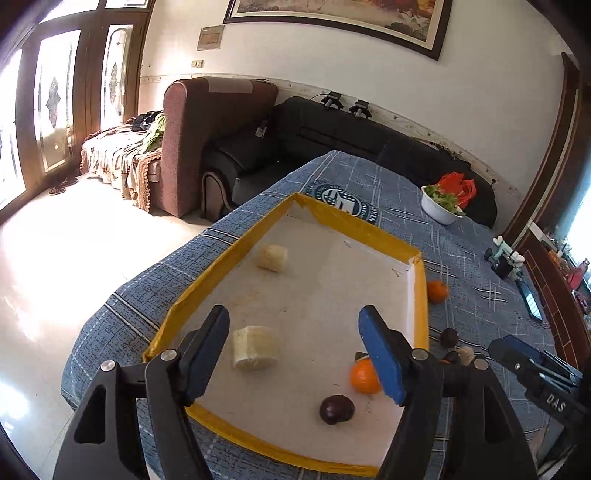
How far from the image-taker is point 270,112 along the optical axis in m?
1.588

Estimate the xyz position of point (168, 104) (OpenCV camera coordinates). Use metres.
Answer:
(-0.688, -0.788, 0.915)

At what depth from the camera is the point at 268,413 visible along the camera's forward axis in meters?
0.151

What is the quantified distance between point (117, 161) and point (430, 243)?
6.543 feet

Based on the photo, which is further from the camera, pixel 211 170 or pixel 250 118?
pixel 250 118

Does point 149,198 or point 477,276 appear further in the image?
point 149,198

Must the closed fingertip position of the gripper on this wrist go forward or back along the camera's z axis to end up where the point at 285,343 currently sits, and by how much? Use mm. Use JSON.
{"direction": "forward", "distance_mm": 76}

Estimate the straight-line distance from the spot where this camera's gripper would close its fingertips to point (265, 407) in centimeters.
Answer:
10.3

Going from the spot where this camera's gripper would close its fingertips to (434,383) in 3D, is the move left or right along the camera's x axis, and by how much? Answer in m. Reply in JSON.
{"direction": "right", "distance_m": 0.046}

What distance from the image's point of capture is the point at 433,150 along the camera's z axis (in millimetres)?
1320

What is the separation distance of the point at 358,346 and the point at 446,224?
509 mm

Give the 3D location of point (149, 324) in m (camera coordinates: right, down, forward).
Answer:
(-0.136, 0.071, 0.172)

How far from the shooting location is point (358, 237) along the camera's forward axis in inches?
14.05

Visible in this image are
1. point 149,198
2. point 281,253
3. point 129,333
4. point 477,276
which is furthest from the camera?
point 149,198

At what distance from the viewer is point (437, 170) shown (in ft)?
4.267

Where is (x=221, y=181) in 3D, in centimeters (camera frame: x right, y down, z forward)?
(-44.4, -40.3, 127.7)

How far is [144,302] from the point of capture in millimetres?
185

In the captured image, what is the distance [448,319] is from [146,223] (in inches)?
65.14

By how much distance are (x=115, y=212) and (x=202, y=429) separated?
1.806 m

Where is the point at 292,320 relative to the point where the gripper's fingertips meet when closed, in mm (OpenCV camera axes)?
(-2, 40, 99)

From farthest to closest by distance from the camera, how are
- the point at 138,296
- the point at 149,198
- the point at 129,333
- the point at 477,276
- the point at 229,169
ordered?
1. the point at 149,198
2. the point at 229,169
3. the point at 477,276
4. the point at 138,296
5. the point at 129,333

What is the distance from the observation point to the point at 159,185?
1278 mm

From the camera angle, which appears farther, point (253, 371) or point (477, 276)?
point (477, 276)

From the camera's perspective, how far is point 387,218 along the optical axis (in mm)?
454

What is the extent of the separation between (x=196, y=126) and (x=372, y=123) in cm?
118.2

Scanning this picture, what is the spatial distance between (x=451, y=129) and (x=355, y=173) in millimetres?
1407

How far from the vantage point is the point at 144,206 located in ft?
4.499
